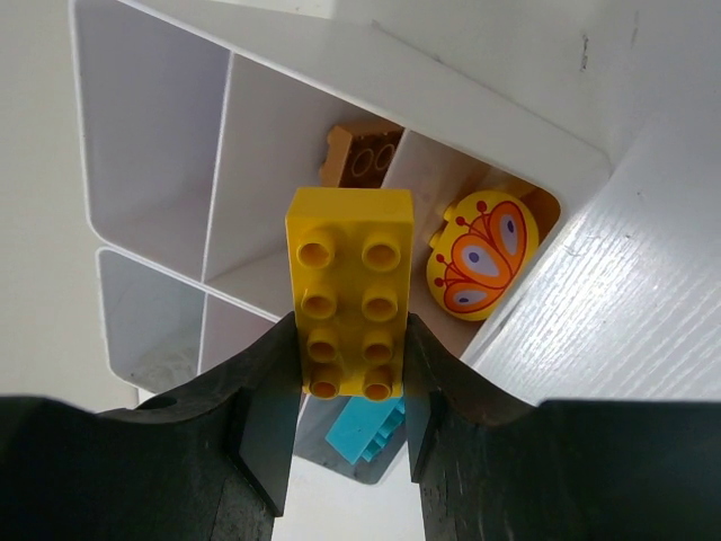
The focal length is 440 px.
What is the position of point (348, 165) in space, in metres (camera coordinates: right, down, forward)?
(-0.009, -0.041, 0.178)

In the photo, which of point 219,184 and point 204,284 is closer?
point 219,184

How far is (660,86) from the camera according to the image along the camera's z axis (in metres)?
0.159

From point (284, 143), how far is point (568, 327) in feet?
0.509

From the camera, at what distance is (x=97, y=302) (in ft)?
1.702

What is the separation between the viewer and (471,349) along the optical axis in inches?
6.36

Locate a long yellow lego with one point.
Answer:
[347,287]

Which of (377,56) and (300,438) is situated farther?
(300,438)

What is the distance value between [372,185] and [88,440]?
0.173 m

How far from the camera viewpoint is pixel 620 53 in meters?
0.163

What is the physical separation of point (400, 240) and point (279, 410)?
5.1 cm

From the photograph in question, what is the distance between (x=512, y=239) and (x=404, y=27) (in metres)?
0.117

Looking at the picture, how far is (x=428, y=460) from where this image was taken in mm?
78

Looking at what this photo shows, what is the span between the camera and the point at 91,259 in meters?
0.481

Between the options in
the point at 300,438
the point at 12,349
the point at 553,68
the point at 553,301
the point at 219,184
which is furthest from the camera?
the point at 12,349

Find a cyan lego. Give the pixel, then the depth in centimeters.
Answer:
(366, 426), 20.6 centimeters

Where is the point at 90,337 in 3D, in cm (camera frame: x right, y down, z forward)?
(-34.6, 8.7, 54.1)

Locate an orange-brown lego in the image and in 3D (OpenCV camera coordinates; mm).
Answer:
(363,156), at (-3, -46, 184)

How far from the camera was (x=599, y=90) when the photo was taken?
0.170m

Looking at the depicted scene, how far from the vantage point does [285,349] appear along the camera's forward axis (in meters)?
0.113
